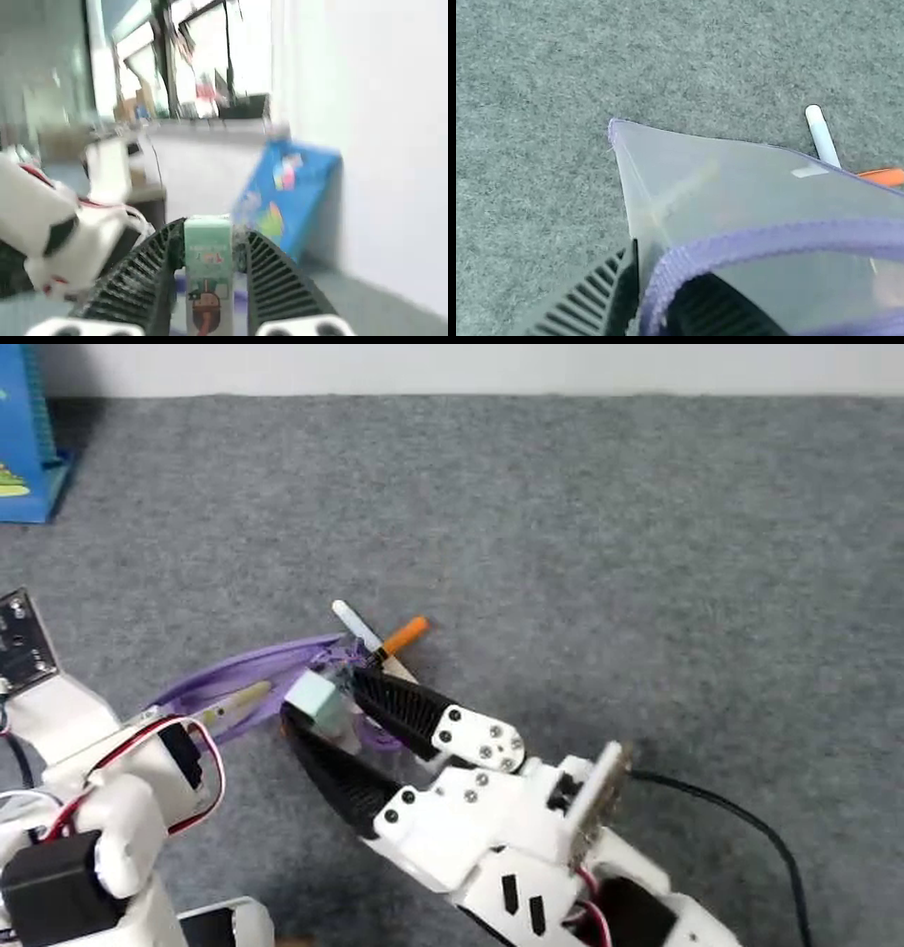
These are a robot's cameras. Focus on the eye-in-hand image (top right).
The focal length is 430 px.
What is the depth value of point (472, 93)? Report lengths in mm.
287

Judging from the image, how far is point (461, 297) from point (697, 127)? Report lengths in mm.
187

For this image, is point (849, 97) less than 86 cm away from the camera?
yes

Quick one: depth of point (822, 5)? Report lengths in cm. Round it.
36

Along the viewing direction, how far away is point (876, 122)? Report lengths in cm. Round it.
34

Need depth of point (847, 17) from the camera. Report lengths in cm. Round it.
37

